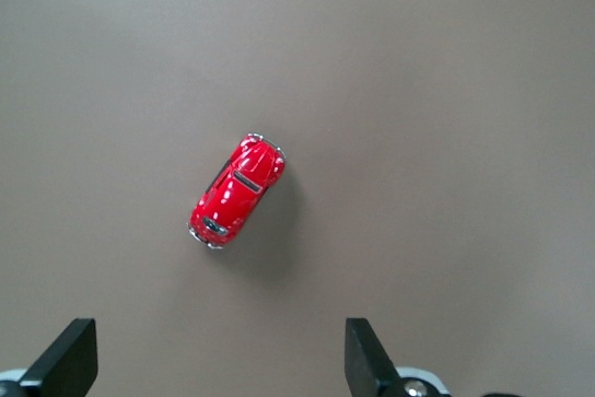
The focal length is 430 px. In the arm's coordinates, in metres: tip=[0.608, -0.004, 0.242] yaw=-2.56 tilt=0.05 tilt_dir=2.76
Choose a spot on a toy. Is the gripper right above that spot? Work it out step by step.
Toy: at (236, 188)
Where the gripper would land: (230, 209)
Offset right in the picture ≈ 0.006 m
Offset up in the picture ≈ 0.018 m
Picture right, in the arm's axes = (cos(yaw), sin(yaw)) = (cos(-2.56), sin(-2.56)) = (-0.836, -0.549)
Picture up, in the arm's axes = (-sin(yaw), cos(yaw)) = (0.549, -0.836)
Move = offset right × picture right + offset up × picture up = 0.006 × (-0.836, -0.549) + 0.018 × (0.549, -0.836) = (0.005, -0.018) m
Goal = tip + move = (0.608, -0.004) + (0.005, -0.018) = (0.613, -0.022) m
Distance to move = √(0.005² + (-0.018)²) = 0.019 m
Lined up (within 0.02 m)? 0.019 < 0.02, so yes
